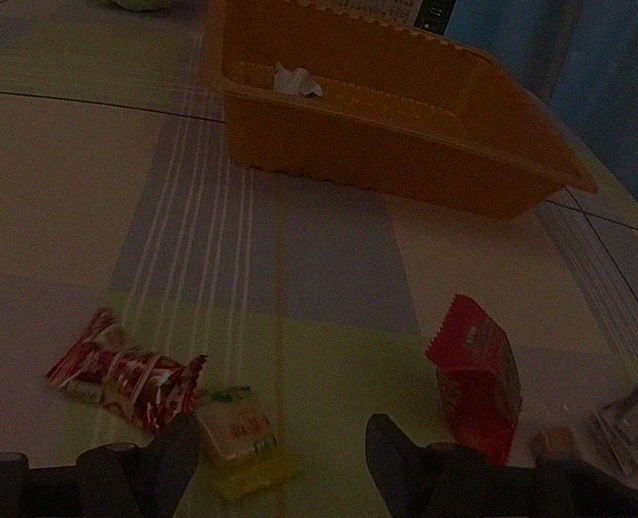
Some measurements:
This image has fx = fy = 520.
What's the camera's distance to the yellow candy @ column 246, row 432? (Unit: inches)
6.5in.
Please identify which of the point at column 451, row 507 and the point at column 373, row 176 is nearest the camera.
The point at column 451, row 507.
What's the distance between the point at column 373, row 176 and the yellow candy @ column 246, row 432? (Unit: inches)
7.9in.
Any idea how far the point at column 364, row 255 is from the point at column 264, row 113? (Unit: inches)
3.7in.
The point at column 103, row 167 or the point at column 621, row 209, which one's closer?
The point at column 103, row 167.
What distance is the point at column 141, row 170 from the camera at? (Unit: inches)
11.0in.
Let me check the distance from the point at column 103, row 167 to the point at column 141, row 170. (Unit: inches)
0.9in.
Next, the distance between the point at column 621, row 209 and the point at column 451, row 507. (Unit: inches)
20.4in.
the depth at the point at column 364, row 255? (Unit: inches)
11.1in.
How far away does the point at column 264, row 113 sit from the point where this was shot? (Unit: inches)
10.6in.
